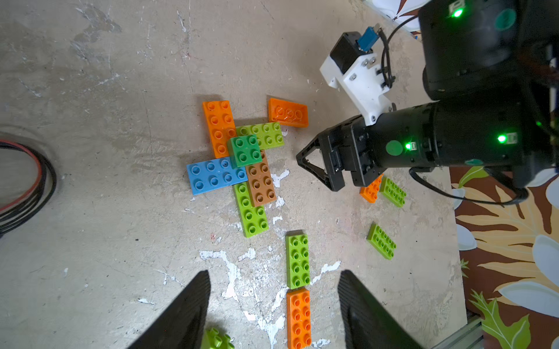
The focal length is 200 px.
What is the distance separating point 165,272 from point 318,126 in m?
0.282

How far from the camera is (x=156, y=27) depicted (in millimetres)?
230

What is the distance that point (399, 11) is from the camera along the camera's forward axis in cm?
51.9

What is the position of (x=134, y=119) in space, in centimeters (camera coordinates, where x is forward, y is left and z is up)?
(20.8, 15.1, 5.2)

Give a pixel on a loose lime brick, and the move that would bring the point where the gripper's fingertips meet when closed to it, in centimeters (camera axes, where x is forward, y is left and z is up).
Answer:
(298, 260), offset (17.3, -2.9, -6.4)

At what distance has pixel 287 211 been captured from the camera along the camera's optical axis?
0.282 meters

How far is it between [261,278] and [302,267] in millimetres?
58

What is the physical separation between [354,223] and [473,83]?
0.827ft

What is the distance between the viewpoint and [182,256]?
213 mm

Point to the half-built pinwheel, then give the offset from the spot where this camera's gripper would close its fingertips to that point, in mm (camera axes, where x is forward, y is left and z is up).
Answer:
[242, 151], offset (125, 39, 71)

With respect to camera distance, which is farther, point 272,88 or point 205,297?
point 272,88

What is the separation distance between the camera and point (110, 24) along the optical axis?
208mm

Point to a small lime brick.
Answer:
[216, 340]

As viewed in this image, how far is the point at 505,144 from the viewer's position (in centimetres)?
13.6

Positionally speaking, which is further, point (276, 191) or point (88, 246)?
point (276, 191)

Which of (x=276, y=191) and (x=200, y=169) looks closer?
(x=200, y=169)

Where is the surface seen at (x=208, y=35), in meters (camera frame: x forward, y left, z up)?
(0.259, 0.091, 0.168)

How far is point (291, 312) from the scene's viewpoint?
0.838 feet

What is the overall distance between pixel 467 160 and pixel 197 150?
0.259m

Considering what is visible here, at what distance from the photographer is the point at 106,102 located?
0.198 metres
